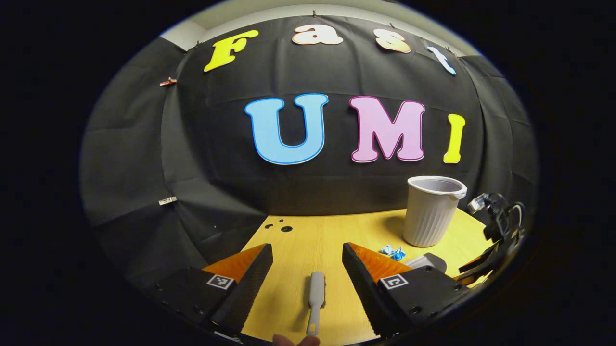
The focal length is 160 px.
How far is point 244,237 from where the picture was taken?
27.09 inches

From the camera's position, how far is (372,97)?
441mm

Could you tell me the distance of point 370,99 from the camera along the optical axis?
444 mm

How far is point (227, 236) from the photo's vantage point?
2.248ft
